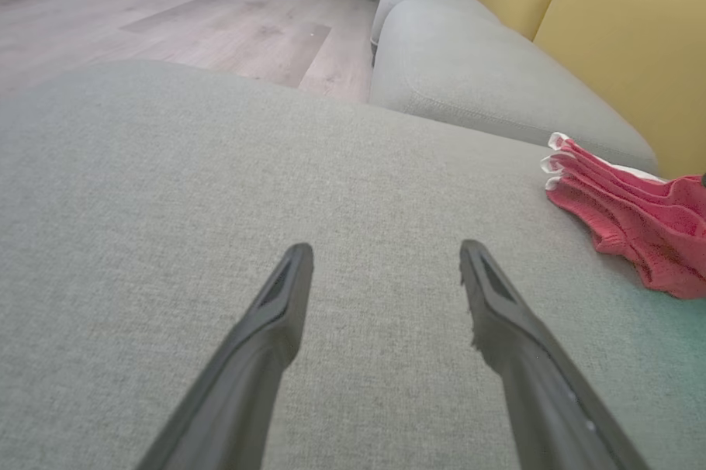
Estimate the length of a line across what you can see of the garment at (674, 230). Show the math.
True size ≈ 9.2 cm
Endpoints: (657, 290), (691, 176)
Size in pixels = √((691 − 657)² + (290 − 176)²) = 119 px
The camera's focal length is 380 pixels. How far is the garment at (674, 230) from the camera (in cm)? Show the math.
Depth = focal length × true size / size in pixels = 380 × 9.2 / 119 = 29.4 cm
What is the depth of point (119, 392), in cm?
15.6
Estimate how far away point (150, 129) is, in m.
0.299
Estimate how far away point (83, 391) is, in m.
0.152
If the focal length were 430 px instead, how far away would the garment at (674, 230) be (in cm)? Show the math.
Depth = focal length × true size / size in pixels = 430 × 9.2 / 119 = 33.2 cm
